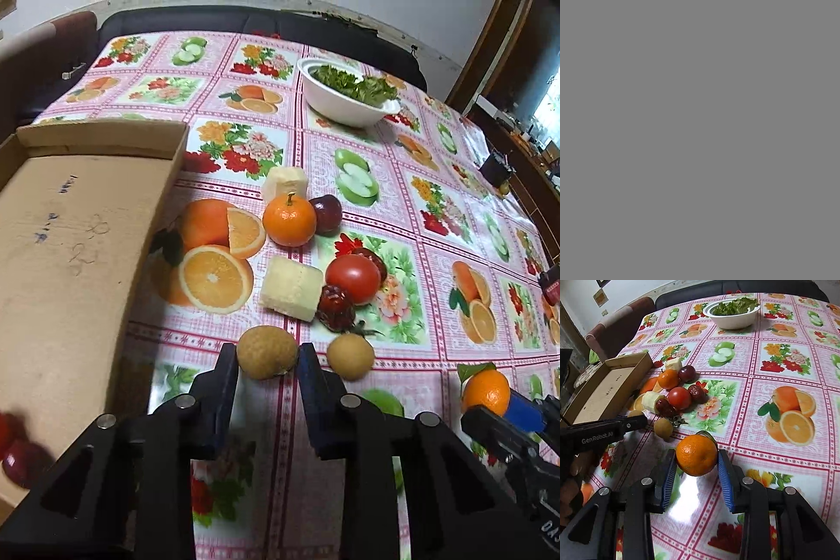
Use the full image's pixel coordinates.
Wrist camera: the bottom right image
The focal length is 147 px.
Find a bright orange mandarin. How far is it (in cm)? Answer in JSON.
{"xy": [696, 455], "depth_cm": 10.5}
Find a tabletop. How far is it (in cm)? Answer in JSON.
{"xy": [740, 385], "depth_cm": 21.0}
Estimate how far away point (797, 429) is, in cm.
14.2
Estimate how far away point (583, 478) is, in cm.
18.8
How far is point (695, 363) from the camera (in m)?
0.28
